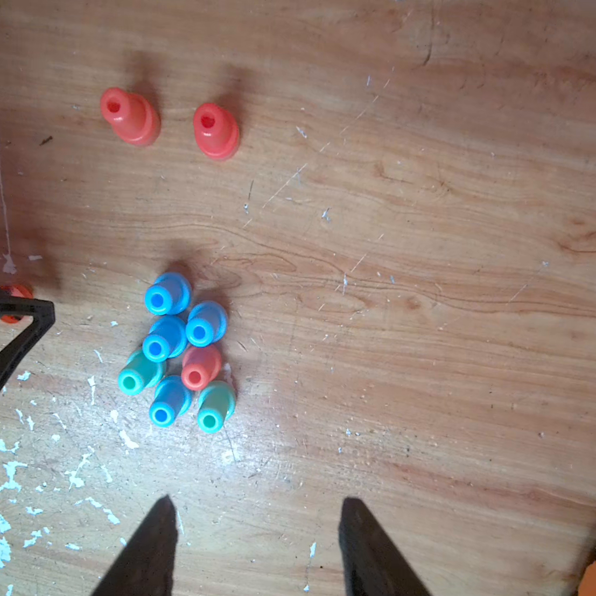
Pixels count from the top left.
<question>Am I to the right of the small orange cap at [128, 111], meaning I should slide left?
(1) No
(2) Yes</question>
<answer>2</answer>
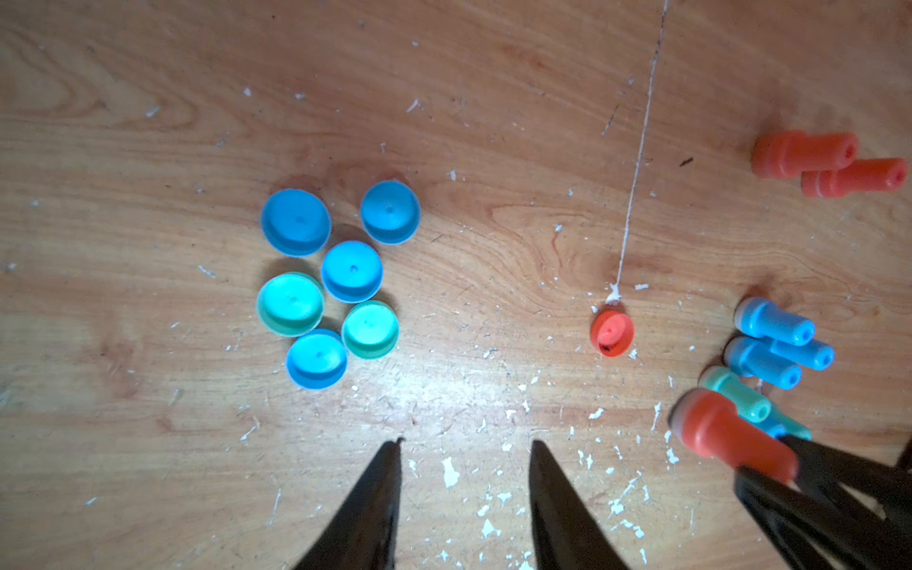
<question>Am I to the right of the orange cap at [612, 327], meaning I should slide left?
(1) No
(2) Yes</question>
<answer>1</answer>
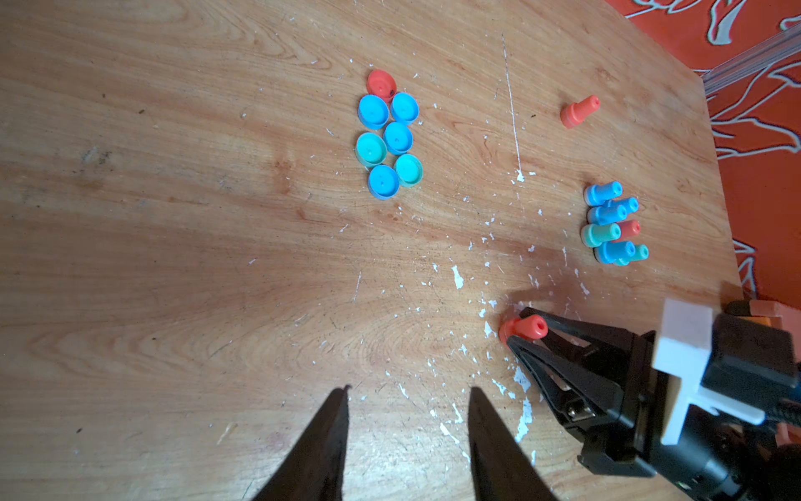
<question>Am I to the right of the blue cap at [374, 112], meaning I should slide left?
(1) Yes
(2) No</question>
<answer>1</answer>
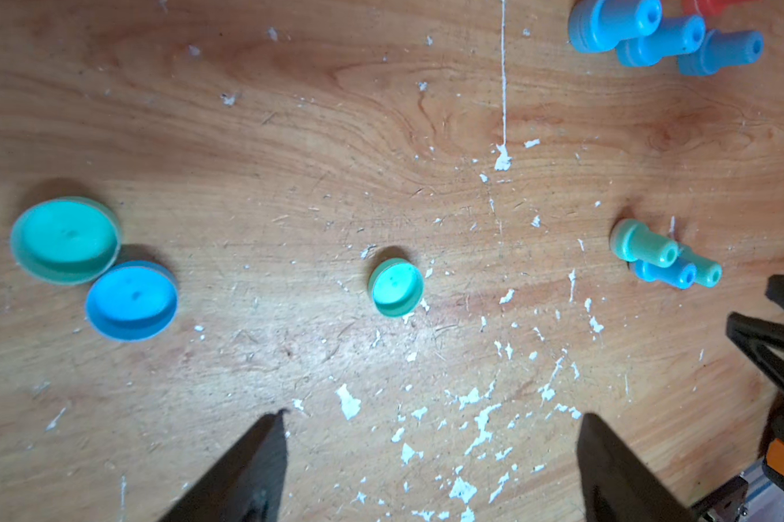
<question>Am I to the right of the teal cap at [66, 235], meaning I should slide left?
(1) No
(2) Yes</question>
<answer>2</answer>
